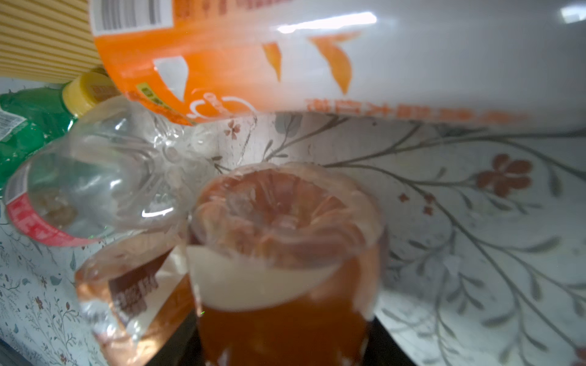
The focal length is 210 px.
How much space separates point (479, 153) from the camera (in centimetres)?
8.1

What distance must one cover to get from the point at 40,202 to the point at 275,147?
11.6cm

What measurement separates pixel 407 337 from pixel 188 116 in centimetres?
14.1

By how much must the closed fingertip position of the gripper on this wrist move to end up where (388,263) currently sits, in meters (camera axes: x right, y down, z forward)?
(0.053, -0.012, 0.006)

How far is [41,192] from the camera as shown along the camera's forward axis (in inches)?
3.83

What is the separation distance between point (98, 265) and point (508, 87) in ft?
0.465

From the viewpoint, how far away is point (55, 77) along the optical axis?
13.4 centimetres

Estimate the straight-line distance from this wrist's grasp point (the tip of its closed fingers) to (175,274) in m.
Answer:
0.047

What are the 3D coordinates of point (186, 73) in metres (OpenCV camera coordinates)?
(-0.030, -0.031, 0.064)

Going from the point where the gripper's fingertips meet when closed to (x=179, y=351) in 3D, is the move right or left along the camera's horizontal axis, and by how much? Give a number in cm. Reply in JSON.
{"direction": "left", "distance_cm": 2.8}

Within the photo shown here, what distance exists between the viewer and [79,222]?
10.1cm

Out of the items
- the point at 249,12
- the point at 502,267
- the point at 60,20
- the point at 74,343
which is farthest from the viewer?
the point at 74,343

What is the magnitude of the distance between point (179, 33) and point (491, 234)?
13.1 centimetres

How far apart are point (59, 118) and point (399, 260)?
0.222 m

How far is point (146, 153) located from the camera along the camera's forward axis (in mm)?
91

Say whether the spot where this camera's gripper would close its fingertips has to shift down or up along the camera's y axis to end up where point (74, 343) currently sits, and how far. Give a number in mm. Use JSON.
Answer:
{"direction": "down", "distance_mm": 143}

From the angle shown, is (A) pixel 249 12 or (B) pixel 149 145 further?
(B) pixel 149 145

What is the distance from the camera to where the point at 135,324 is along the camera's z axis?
0.275 feet

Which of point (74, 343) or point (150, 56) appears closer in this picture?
point (150, 56)

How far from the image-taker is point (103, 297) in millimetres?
83

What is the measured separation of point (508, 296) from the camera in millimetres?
84

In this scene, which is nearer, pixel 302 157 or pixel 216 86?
pixel 216 86

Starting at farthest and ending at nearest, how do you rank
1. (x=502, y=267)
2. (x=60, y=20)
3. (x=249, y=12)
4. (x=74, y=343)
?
(x=74, y=343) → (x=60, y=20) → (x=502, y=267) → (x=249, y=12)

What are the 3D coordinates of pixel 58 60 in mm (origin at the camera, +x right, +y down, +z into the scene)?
(-135, -67, 123)

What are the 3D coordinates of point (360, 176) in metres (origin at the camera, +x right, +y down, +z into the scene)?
(0.038, -0.001, 0.099)

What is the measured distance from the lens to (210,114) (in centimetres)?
8.2

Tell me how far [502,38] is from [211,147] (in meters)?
0.125
